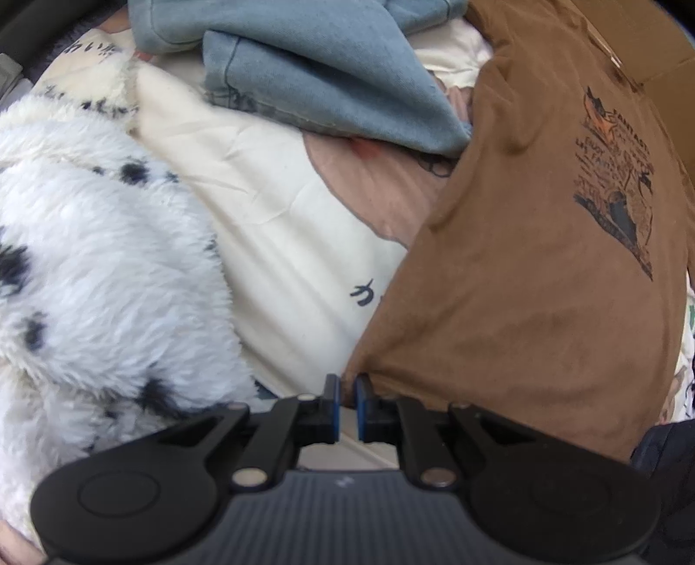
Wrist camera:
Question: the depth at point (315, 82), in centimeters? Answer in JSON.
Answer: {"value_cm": 16.8}

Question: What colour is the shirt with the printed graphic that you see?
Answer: Brown

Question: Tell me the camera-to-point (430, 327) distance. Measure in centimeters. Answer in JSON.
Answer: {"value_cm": 18.5}

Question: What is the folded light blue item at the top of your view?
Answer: Denim clothing, likely jeans

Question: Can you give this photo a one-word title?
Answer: Laundry

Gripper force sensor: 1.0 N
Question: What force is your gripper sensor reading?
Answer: My gripper force sensor reads 1.0 N.

